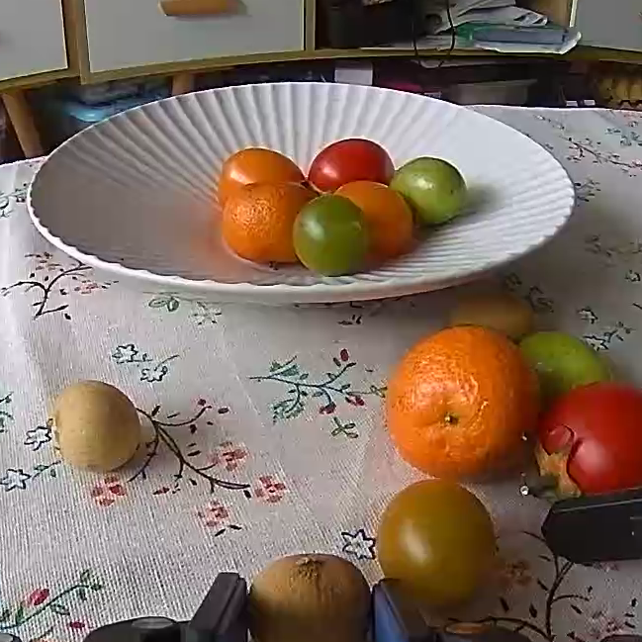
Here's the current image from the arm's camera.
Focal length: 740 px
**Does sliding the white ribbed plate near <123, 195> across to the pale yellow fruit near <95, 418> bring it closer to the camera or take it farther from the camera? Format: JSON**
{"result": "closer"}

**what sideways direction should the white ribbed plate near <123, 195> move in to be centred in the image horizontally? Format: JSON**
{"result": "right"}

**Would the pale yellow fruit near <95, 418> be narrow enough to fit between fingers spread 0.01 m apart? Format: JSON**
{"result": false}

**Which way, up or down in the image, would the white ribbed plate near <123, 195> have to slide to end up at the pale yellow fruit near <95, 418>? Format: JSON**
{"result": "down"}

